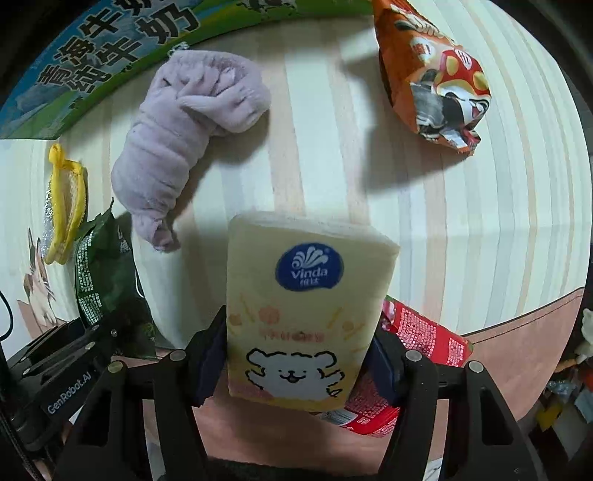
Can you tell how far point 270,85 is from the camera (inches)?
Roughly 3.6 inches
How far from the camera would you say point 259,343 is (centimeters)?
Roughly 8.5 centimeters
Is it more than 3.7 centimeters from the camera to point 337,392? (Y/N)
Y
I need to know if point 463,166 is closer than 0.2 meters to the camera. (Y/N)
Y
